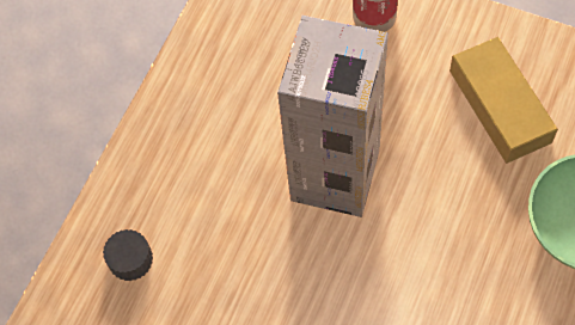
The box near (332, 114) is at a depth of 0.749 m.
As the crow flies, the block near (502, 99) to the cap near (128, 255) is 0.369 m.
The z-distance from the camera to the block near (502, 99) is 0.925 m.
